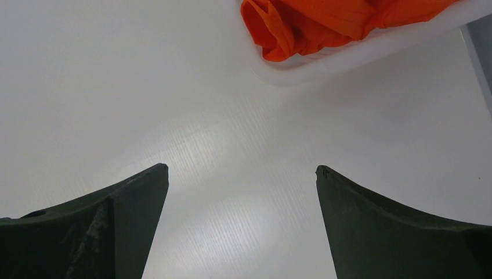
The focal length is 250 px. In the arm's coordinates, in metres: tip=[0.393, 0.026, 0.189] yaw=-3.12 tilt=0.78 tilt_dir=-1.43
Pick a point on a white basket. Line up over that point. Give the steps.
White basket: at (335, 60)
Where the gripper would land: (263, 139)
Offset right in the picture ~ 0.068 m
Offset up in the picture ~ 0.077 m
Picture right, in the arm's axes = (cos(yaw), sin(yaw)) = (cos(-3.12), sin(-3.12)) = (-1.000, -0.022)
Picture up, in the arm's axes = (-sin(yaw), cos(yaw)) = (0.022, -1.000)
Move = offset right * picture right + offset up * picture up = 0.068 * (-1.000, -0.022) + 0.077 * (0.022, -1.000) = (-0.066, -0.078) m
Goal = tip + move = (0.393, 0.026) + (-0.066, -0.078) = (0.327, -0.052) m
Distance to move = sqrt((-0.066)**2 + (-0.078)**2) = 0.102 m
Lined up to begin with (within 0.02 m)? 0.102 >= 0.02, so no
